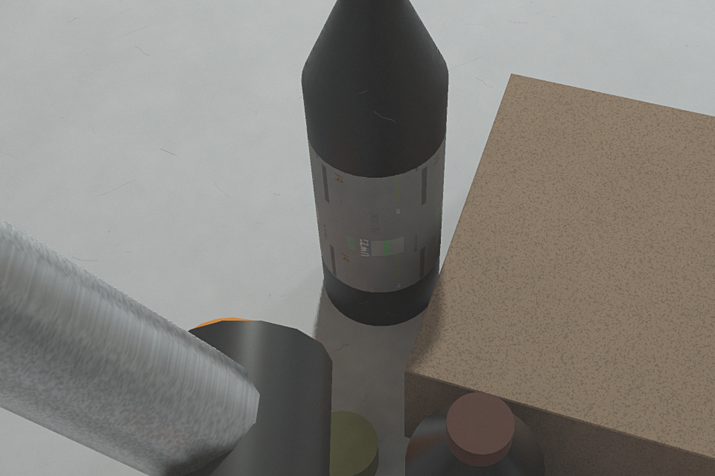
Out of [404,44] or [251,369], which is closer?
[251,369]

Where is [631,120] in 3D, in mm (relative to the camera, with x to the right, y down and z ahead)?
(172, -74, 634)

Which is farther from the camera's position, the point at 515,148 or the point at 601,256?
the point at 515,148

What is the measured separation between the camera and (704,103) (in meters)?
0.75

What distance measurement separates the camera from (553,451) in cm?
55.2

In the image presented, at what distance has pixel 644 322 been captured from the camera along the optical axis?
21.57 inches

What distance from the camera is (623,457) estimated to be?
0.53 m

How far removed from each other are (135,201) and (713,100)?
431 mm

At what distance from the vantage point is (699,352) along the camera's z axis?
1.757ft

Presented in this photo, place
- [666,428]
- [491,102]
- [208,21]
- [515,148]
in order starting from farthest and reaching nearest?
[208,21] > [491,102] > [515,148] > [666,428]

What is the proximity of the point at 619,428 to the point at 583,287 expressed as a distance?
3.37 inches

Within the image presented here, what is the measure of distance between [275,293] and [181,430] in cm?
32.8

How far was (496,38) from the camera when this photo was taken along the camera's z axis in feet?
2.63

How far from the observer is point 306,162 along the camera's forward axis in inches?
28.81

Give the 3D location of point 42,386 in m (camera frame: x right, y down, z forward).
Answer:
(-0.095, 0.045, 0.305)

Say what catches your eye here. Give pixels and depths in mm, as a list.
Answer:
- cylinder [352, 445]: 575 mm

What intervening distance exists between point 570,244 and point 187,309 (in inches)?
9.88

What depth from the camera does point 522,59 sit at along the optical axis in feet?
2.58
